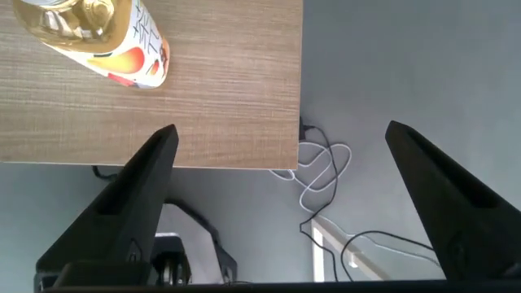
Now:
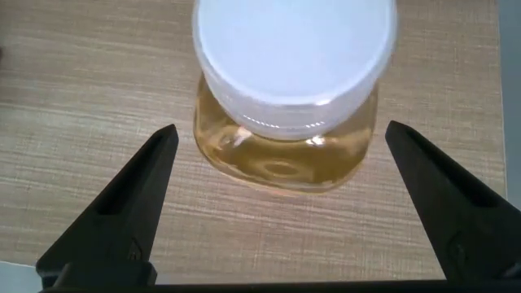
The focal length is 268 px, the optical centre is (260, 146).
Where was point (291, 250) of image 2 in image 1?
[155, 128]
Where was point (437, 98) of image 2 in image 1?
[259, 13]
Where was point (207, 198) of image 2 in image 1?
[88, 97]
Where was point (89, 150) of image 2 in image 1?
out of view
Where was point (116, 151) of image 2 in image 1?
[1, 65]
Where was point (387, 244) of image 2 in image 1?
[221, 118]
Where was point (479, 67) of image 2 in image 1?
out of view
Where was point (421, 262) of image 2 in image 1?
[244, 127]
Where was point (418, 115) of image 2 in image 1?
[245, 27]
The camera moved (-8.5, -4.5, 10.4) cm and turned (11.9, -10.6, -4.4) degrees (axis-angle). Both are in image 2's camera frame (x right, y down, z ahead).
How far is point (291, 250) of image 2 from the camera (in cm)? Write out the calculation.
In image 1: (155, 128)
Lens distortion: small
Without the rotation = (155, 128) rotated by (-11.9, 10.6, 4.4) degrees = (208, 178)
Parallax in x = 208 - 291 = -83 px
Pixels from centre = 208 - 260 = -52 px
Depth = (focal length * move right - pixels from centre * move ahead) / parallax = (268 * (-8.5) - (-52) * 10.4) / (-83) = (-2278 - (-540.8)) / (-83) = -1737.2 / (-83) = 20.9 cm
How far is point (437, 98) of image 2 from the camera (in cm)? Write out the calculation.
In image 1: (259, 13)
Lens distortion: small
Without the rotation = (259, 13) rotated by (-11.9, 10.6, 4.4) degrees = (315, 77)
Parallax in x = 315 - 437 = -122 px
Pixels from centre = 315 - 260 = 55 px
Depth = (focal length * move right - pixels from centre * move ahead) / parallax = (268 * (-8.5) - 55 * 10.4) / (-122) = (-2278 - 572) / (-122) = -2850 / (-122) = 23.4 cm
